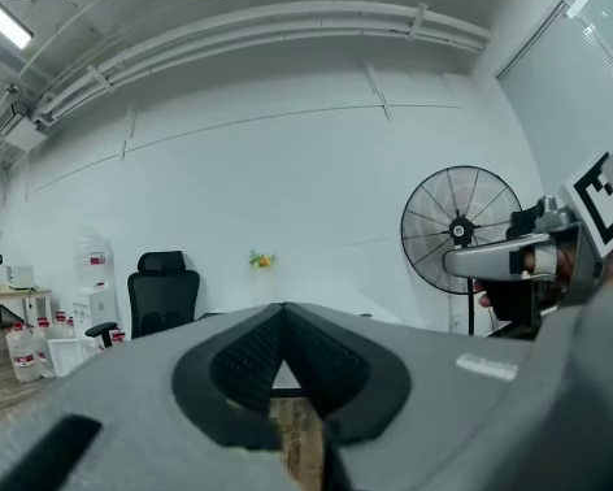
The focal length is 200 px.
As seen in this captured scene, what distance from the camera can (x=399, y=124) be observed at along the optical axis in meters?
1.385

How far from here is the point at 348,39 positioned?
138.5 centimetres

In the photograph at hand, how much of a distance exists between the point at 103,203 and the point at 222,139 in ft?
4.436

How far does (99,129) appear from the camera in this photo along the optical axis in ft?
3.978

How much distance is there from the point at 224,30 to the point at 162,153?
3.852 ft

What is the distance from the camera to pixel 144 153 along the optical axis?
1259mm

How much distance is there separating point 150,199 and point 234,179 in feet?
2.516

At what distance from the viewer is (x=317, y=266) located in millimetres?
1333

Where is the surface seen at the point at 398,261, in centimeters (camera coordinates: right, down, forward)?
(64.4, 12.5, 136.7)

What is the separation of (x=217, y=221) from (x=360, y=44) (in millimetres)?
2263

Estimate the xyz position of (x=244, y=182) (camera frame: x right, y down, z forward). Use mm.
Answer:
(-441, -451, 1310)

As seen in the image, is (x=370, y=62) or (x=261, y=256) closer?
(x=261, y=256)

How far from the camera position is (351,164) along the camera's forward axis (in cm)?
135.6

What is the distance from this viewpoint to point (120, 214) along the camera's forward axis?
1244 mm

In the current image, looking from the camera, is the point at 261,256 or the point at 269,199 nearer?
the point at 261,256

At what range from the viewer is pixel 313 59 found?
1.361 metres

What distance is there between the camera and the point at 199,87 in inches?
50.99

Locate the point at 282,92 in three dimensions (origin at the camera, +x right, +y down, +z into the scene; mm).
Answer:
(-165, -1282, 1337)

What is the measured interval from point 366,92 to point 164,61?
71.26 inches

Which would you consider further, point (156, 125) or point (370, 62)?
point (370, 62)

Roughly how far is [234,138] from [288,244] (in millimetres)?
939
